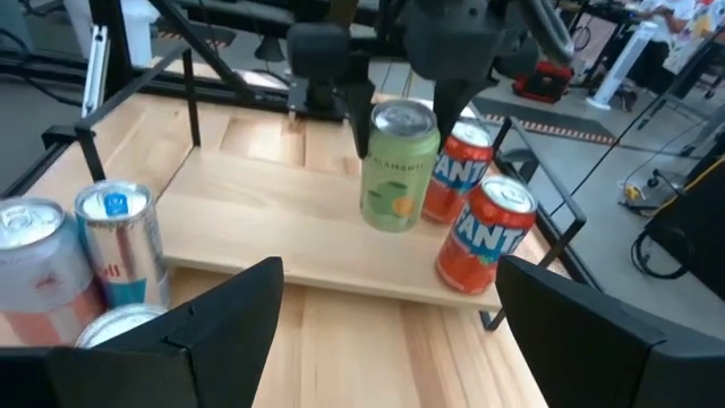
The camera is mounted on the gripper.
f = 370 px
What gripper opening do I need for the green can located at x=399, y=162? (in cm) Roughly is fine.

6 cm.

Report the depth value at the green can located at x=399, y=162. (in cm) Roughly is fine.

31 cm.

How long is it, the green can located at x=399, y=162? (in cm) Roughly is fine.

13 cm.

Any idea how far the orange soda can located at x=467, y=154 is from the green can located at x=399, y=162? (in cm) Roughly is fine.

14 cm.

